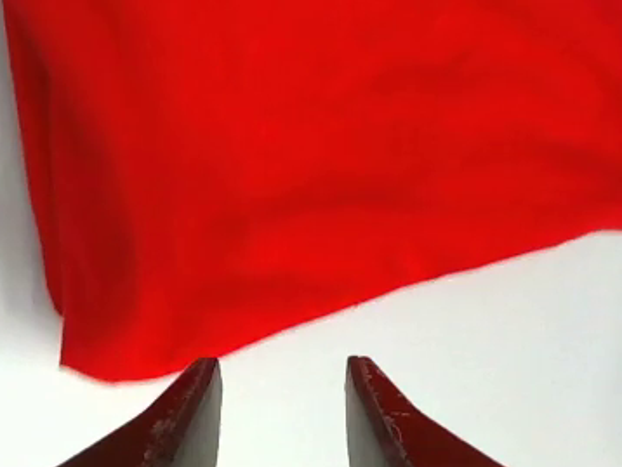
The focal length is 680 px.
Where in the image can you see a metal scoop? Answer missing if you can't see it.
missing

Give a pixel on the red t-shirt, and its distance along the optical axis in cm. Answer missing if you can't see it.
column 334, row 98, 18.8 cm

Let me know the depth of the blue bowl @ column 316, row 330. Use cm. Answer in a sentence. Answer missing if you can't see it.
missing

